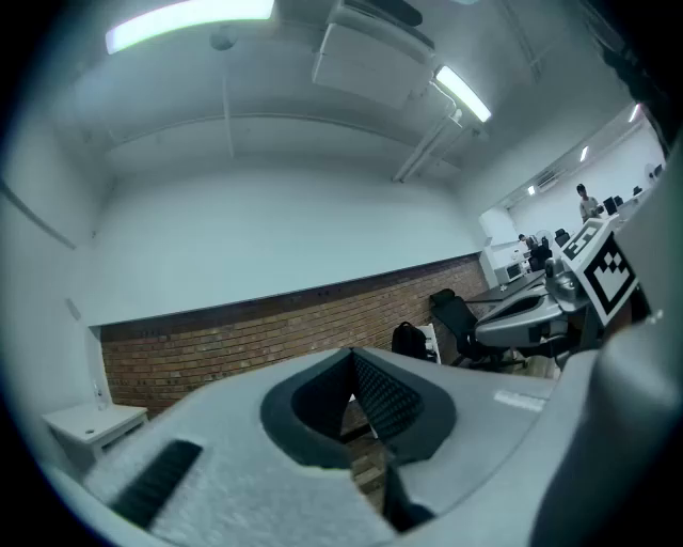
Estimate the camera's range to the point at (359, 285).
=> ~1.58m
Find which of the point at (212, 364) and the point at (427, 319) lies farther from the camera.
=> the point at (427, 319)
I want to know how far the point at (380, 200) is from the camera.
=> ~1.92m
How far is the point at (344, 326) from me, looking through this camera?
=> ~1.40m
